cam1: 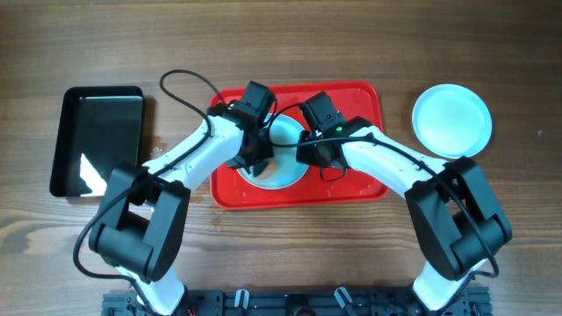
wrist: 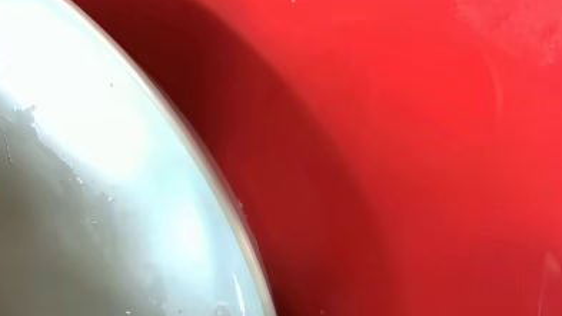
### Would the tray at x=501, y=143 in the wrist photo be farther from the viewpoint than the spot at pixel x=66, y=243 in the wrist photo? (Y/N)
N

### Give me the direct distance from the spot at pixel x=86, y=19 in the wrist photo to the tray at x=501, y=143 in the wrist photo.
83 millimetres

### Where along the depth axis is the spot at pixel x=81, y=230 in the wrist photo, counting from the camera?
102 millimetres

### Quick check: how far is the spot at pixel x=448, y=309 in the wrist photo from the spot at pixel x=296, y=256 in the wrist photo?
32 millimetres

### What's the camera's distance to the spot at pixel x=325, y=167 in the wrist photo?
91 millimetres

